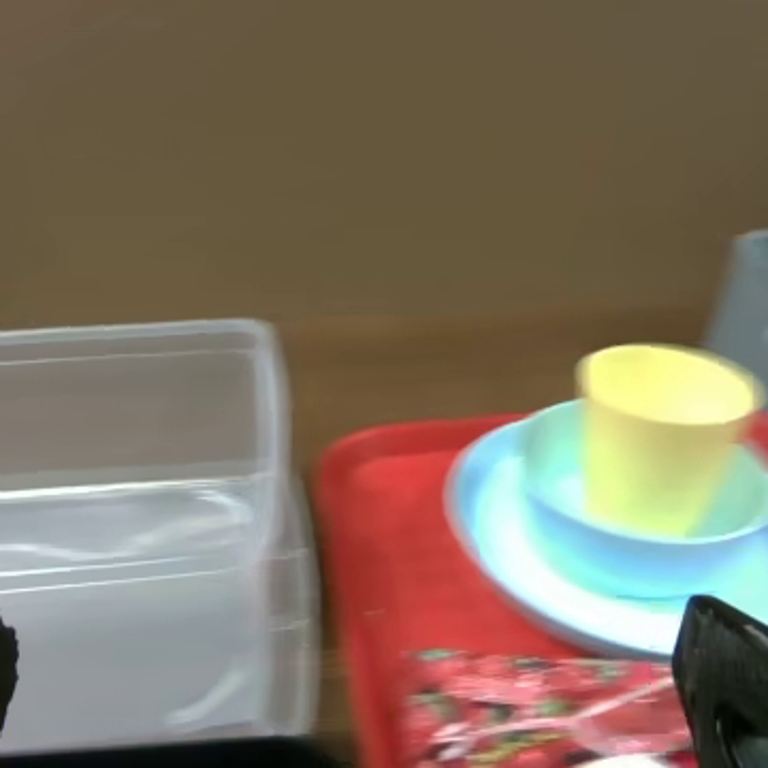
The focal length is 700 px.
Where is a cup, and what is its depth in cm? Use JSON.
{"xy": [673, 397], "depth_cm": 33.6}
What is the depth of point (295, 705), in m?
0.28
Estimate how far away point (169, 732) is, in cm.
26.7
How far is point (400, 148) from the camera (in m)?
0.56
